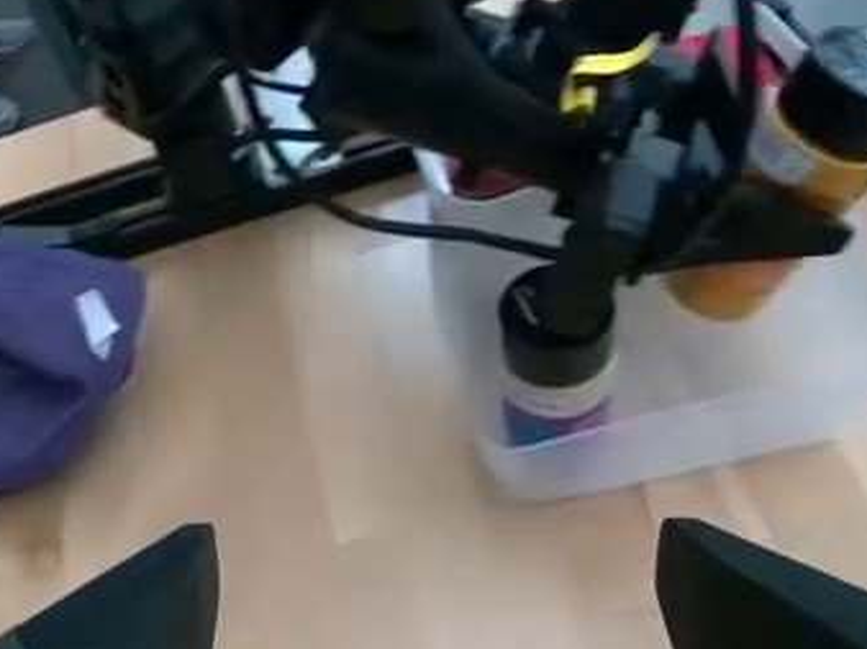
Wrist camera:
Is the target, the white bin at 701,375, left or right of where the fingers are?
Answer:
It's right for the white bin at 701,375.
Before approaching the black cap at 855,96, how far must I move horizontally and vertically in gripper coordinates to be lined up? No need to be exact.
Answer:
To center the black cap at 855,96 on the tool axis, the gripper moves 0.15 m right and 0.06 m up.
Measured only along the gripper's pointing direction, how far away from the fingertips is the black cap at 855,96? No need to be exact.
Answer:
Roughly 0.18 m ahead of the tips.
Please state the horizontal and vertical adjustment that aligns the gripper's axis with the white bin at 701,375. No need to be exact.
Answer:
Move the gripper 0.17 m right and 0.07 m down.
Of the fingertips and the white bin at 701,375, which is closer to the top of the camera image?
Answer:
The white bin at 701,375 is closer to the top edge than the fingertips.
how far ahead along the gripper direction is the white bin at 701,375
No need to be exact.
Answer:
The white bin at 701,375: 0.31 m.
